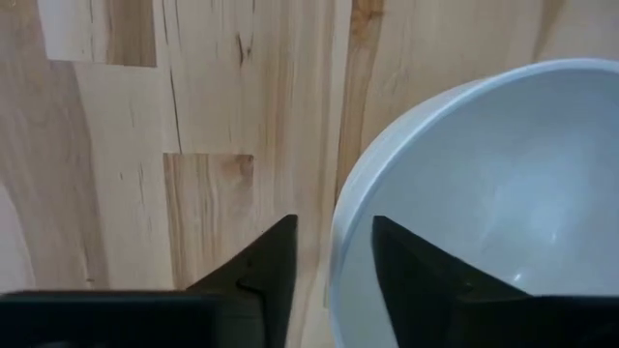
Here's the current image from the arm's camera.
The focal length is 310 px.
Tell me which of the spot at pixel (226, 116) and the spot at pixel (281, 252) is more distant from the lens.

It would be the spot at pixel (226, 116).

Tell me which of the spot at pixel (232, 212) and the spot at pixel (368, 271) is more distant from the lens.

It would be the spot at pixel (232, 212).

Camera-to-spot at pixel (445, 80) range?

Depth: 17.2 cm.

The spot at pixel (119, 231) is how far from the camera?

Looks like 16.2 cm.

In this photo, does the spot at pixel (408, 105) lie less than 8 cm from the point the shot was taken from? Reply YES or NO.

NO

How far do you reckon the spot at pixel (281, 252) is from the spot at pixel (119, 231)?

The distance is about 12.7 cm.

